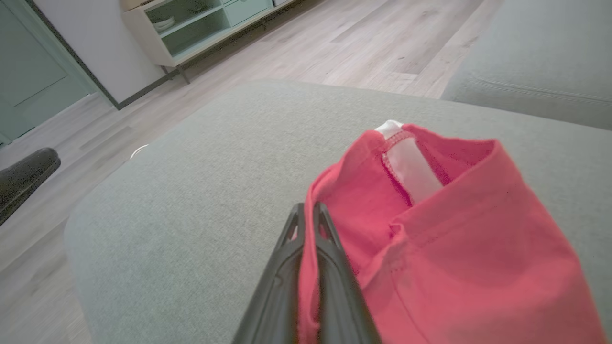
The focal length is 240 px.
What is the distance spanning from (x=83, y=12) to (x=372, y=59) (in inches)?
71.76

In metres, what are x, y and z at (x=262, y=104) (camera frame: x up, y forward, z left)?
(0.155, 0.422, 0.079)

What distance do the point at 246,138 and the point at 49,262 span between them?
114.6cm

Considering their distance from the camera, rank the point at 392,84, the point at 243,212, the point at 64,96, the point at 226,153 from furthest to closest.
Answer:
the point at 64,96 > the point at 392,84 > the point at 226,153 > the point at 243,212

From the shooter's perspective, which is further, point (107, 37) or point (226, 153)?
point (107, 37)

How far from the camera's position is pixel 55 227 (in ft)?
3.35

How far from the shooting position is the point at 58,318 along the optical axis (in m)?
0.70

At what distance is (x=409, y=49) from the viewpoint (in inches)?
48.29

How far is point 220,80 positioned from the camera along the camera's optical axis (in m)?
1.61

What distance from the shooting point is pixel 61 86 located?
2096mm

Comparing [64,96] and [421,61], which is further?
[64,96]

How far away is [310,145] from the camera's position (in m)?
0.30

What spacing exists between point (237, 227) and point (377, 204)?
0.15m

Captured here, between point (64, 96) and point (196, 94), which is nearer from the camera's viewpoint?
point (196, 94)

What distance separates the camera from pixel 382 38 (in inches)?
55.38

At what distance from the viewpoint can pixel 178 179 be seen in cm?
33.1

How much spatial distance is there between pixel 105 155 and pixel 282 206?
62.43 inches

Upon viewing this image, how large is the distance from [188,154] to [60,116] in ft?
9.48

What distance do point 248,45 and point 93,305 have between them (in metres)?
2.22

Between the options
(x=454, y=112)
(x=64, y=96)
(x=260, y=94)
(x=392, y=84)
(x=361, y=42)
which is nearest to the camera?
(x=454, y=112)

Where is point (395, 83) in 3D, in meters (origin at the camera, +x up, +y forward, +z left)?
(0.480, 1.047, -0.400)

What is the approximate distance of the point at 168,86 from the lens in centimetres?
181.4

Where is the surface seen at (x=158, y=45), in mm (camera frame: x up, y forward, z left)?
(975, 1537, 992)
